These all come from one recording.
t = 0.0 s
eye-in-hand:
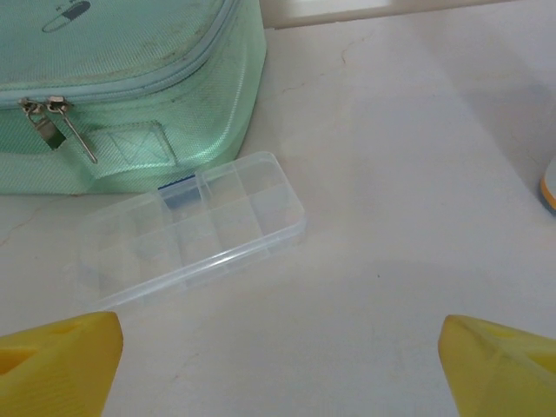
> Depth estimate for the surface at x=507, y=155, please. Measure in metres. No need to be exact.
0.21 m.
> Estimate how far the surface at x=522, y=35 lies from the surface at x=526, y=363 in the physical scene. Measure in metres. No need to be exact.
0.33 m.
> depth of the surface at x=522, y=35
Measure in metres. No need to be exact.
0.29 m.
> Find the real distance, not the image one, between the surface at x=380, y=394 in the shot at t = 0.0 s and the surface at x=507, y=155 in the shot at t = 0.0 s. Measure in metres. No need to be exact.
0.17 m.
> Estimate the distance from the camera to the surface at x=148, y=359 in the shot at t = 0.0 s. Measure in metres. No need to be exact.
0.17 m.
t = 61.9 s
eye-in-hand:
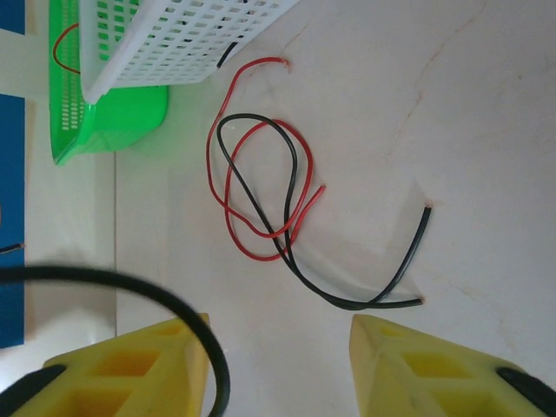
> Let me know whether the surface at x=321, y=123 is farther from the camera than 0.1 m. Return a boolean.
True
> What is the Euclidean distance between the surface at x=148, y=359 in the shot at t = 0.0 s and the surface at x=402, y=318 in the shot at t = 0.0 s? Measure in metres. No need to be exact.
0.13 m.
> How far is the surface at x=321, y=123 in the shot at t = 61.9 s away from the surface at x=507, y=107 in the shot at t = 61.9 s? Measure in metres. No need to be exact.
0.11 m.
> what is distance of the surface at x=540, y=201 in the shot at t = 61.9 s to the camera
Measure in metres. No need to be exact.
0.13 m.
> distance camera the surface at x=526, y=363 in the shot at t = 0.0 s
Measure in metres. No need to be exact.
0.07 m.
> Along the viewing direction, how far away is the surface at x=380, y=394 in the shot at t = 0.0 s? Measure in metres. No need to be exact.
0.14 m.
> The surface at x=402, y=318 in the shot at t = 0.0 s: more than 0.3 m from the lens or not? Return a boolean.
False
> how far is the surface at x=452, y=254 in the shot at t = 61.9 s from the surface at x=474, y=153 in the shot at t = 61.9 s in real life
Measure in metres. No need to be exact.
0.05 m.
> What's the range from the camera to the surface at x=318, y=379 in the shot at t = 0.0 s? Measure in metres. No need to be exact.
0.15 m.
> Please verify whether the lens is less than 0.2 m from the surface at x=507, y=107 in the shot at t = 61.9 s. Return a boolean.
True
